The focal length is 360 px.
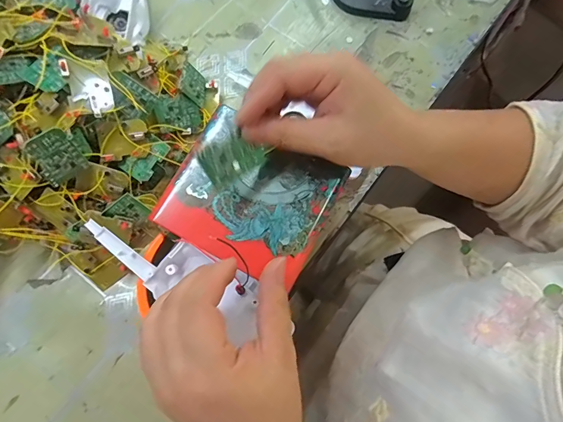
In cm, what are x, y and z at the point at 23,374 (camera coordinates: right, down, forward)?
(-23.5, 14.9, 33.0)

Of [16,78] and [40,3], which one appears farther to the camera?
[40,3]

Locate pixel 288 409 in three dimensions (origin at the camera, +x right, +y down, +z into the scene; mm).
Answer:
(4, 110, 201)

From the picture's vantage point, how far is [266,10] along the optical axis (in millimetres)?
411

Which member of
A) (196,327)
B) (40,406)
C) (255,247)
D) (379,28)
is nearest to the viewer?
(196,327)

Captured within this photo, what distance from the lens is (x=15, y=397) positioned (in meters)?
0.326

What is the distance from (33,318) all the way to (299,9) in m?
0.424

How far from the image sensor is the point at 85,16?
0.349 m

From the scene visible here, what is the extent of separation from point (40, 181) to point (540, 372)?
1.258 feet

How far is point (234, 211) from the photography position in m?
0.267

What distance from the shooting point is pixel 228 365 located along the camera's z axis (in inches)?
7.05

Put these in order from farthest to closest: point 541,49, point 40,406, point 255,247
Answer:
point 541,49, point 40,406, point 255,247

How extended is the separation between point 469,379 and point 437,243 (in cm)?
17.5

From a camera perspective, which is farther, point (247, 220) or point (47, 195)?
point (47, 195)

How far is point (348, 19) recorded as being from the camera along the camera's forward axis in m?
0.411

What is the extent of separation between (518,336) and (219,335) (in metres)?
0.182

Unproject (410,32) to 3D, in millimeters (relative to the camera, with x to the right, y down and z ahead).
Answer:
(144, -200, 405)

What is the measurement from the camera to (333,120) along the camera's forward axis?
223 mm

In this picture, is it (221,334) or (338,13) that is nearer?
(221,334)

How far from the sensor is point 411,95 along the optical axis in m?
0.389

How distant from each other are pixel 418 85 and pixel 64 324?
1.410ft

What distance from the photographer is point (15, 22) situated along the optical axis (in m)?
0.304

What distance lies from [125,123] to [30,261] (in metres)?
0.167
